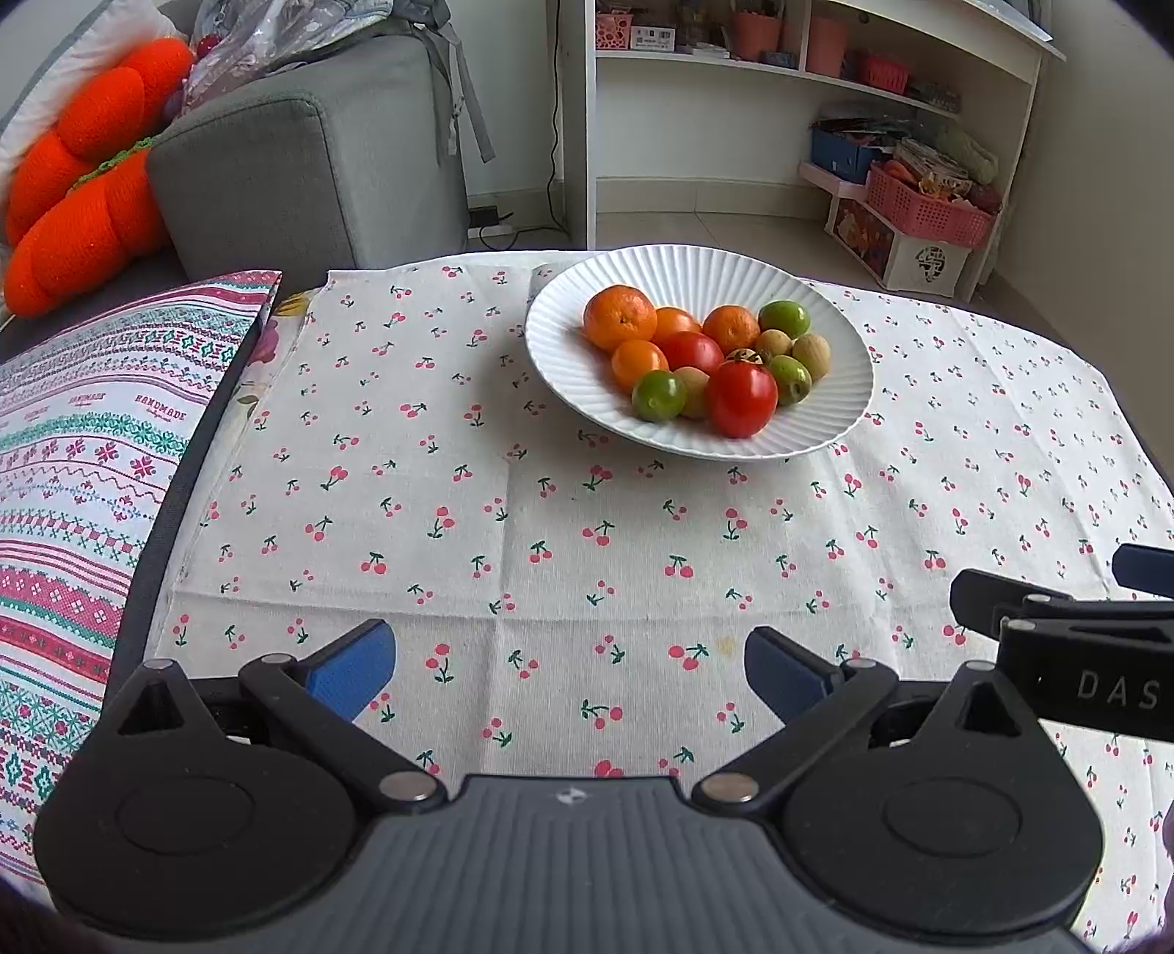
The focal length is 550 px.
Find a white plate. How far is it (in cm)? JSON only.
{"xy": [695, 279], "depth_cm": 35.8}
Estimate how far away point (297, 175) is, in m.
0.339
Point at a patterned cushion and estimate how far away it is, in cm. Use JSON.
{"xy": [128, 376], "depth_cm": 27.6}
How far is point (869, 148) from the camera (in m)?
0.901
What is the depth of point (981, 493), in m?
0.280
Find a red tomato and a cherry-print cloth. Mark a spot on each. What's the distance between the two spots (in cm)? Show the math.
Red tomato: pixel (743, 392), depth: about 25.2 cm
Cherry-print cloth: pixel (572, 584), depth: about 25.3 cm
Difference across the image: about 12.3 cm
Depth difference = 25.3 - 25.2 = 0.1 cm
Total distance = sqrt(difference across the image^2 + depth difference^2) = sqrt(12.3^2 + 0.1^2) = 12.3 cm
